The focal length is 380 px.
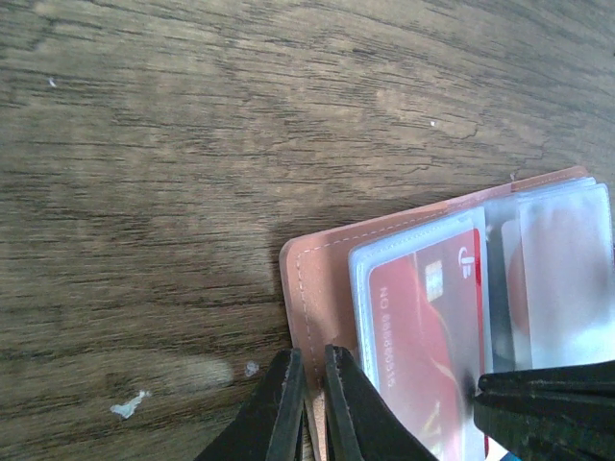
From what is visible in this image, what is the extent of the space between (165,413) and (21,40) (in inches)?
3.08

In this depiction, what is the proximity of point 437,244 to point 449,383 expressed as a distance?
1.74 inches

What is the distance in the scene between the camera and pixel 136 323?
0.078 metres

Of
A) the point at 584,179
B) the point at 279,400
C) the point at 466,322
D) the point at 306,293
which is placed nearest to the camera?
the point at 279,400

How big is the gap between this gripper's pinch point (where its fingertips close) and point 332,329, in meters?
0.012

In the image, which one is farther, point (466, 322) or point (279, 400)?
point (466, 322)

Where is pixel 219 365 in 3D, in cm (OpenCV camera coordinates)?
(-2.2, 3.1, 8.8)

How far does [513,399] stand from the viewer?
0.114 metres

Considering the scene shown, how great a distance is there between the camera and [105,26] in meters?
0.073

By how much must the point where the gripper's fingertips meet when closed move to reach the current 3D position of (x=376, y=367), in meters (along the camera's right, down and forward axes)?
(0.016, 0.000, 0.002)

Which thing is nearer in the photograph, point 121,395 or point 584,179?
point 121,395

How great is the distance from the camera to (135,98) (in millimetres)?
76

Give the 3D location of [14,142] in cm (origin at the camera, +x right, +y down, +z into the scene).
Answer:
(-5.3, -1.6, 6.6)

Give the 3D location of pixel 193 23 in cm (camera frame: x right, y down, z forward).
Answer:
(-2.6, -4.6, 8.1)

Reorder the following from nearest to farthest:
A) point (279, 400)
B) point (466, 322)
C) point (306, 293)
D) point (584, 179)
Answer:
1. point (279, 400)
2. point (306, 293)
3. point (466, 322)
4. point (584, 179)

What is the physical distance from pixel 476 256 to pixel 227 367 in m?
0.084

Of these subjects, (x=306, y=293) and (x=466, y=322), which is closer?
(x=306, y=293)

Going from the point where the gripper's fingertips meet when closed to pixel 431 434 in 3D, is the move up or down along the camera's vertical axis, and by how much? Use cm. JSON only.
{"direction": "down", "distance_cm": 2.6}

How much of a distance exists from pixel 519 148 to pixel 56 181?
153 millimetres

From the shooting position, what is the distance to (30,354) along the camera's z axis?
0.069 m

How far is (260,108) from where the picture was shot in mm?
90

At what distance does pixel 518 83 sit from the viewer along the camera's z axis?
14.5 centimetres

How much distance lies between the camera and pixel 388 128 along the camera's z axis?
0.366 ft

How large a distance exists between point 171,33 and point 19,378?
2.92 inches

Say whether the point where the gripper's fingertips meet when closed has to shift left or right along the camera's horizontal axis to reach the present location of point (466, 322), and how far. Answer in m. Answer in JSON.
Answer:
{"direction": "right", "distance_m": 0.049}

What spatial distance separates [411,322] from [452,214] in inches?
1.47

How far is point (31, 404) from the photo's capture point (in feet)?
0.228
